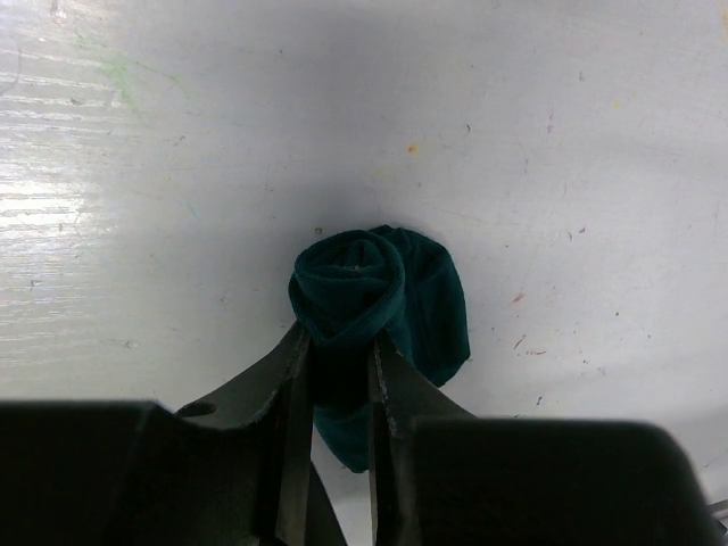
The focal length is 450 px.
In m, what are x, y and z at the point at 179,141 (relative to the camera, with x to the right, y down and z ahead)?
(-0.053, -0.039, 0.129)

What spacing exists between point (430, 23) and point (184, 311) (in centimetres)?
12.4

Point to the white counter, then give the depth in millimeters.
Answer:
(137, 172), 129 millimeters

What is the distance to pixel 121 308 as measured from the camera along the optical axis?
0.146 metres

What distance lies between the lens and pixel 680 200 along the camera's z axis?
0.214m

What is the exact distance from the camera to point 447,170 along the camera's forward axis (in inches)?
6.41

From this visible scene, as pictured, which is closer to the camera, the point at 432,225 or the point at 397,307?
the point at 397,307

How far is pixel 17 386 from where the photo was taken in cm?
14.6

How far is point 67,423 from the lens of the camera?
33 millimetres

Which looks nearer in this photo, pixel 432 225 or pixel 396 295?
pixel 396 295

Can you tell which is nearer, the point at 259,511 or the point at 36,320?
the point at 259,511

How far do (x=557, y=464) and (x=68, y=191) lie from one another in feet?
0.460

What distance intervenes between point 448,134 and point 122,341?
134 mm

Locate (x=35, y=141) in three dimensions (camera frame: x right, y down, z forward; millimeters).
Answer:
(-87, -36, 117)

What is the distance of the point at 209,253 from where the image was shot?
14.7 centimetres

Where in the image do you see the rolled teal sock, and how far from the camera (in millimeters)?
(375, 298), 140 millimeters

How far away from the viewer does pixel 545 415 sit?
0.852ft

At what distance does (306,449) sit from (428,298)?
0.296 feet

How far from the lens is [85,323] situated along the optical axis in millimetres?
144
